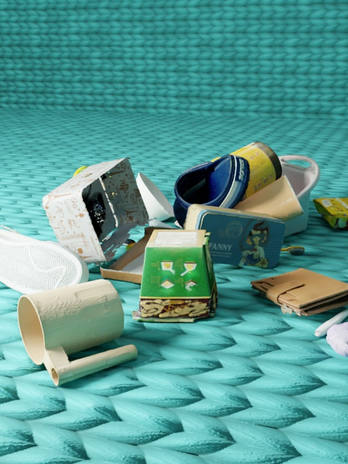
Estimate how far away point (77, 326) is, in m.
0.667
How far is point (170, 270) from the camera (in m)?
0.788
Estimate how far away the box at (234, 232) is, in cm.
96.8
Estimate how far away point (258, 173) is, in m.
1.088
